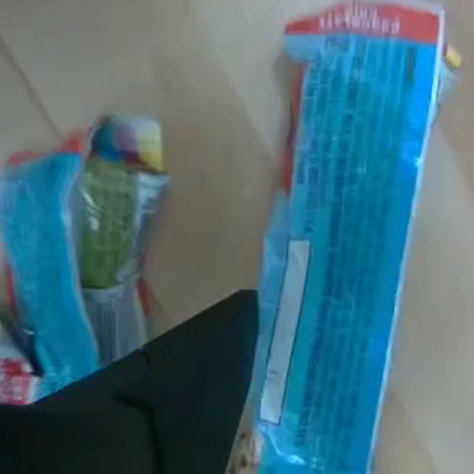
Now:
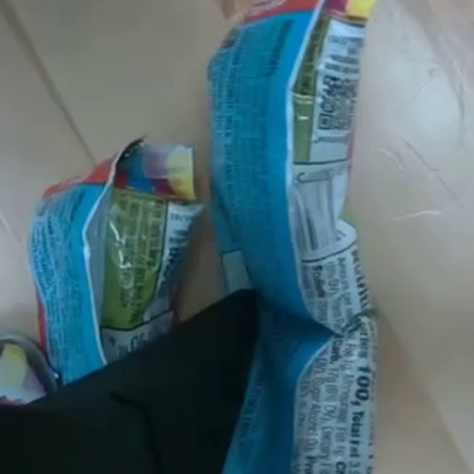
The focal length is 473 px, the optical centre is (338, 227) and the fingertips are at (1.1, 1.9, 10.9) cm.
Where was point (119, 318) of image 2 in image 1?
[97, 278]
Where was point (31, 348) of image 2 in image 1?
out of view
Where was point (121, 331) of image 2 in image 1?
[97, 289]
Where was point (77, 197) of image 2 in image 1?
[49, 166]
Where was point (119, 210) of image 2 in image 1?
[92, 179]
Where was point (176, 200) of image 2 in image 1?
[144, 171]
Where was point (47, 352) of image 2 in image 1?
[16, 311]
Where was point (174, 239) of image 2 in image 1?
[145, 207]
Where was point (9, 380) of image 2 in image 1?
out of view
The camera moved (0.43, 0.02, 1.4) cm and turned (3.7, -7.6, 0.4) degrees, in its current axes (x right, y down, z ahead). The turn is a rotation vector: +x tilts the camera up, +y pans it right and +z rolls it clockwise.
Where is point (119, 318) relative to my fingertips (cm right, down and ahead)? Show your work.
In image 1: (97, 278)
Lens distortion: small
Without the rotation = (97, 278) rotated by (-3.7, 7.6, -0.4) degrees = (170, 307)
Parallax in x = 170 - 119 = 51 px
Pixels from centre = 170 - 338 = -168 px
Depth = (focal length · move right - pixels from centre · move ahead) / parallax = (473 · 0.43 - (-168) · 1.4) / 51 = (203.39 - (-235.2)) / 51 = 438.59 / 51 = 8.6 cm
Right of the camera = (x - centre x) · depth / focal length = (119 - 338) · 8.6 / 473 = -4.0 cm
Down from the camera = (y - centre y) · depth / focal length = (318 - 227) · 8.6 / 473 = 1.7 cm
From the fingertips = (right, down, depth) - fingertips = (-4.0, 1.7, 8.6) - (1.1, 1.9, 10.9) = (-5.1, -0.2, -2.3) cm
Between the fingers? no
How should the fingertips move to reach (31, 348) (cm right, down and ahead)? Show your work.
In image 1: out of view, so can't triangulate
Depth ≈ 10.2 cm
Right of the camera = (x - centre x) · depth / focal length = (31 - 338) · 10.2 / 473 = -6.6 cm
Down from the camera = (y - centre y) · depth / focal length = (348 - 227) · 10.2 / 473 = 2.6 cm
From the fingertips = (right, down, depth) - fingertips = (-6.6, 2.6, 10.2) - (1.1, 1.9, 10.9) = (-7.7, 0.7, -0.7) cm
Between the fingers? no
